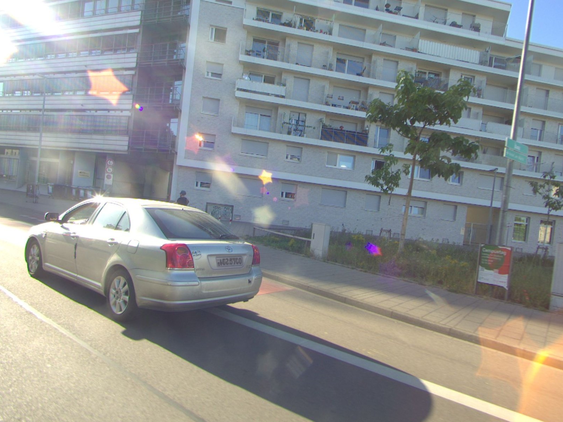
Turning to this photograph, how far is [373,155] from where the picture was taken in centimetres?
2952

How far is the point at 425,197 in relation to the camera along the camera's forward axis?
98.1 feet

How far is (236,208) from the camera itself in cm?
2920

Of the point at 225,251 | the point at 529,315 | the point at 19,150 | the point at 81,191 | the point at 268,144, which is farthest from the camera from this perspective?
the point at 19,150

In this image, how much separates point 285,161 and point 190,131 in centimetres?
793

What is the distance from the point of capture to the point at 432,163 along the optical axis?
34.7ft

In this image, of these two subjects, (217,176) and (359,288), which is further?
(217,176)

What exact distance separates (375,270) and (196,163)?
21.4 m

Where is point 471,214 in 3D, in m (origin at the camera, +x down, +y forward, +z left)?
(0.34, 35.69, -20.21)

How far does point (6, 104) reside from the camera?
1436 inches

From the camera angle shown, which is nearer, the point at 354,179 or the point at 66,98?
the point at 354,179

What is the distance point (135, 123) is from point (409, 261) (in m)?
26.8

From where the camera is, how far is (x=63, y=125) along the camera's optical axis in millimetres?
32632

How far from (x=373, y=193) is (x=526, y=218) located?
15532 millimetres

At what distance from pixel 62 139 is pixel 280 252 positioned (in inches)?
1147

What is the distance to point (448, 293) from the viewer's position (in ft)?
25.2

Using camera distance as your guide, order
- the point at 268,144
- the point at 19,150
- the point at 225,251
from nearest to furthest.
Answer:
1. the point at 225,251
2. the point at 268,144
3. the point at 19,150

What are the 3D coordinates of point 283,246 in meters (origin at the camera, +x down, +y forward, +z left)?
(1.33, 13.49, -0.09)

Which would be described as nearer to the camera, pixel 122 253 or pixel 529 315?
pixel 122 253

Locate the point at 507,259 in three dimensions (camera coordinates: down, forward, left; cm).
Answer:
(105, 742, -504)

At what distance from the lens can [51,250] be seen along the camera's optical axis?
5555 mm

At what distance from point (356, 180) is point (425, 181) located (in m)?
6.24

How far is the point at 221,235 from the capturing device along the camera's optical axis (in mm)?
4442
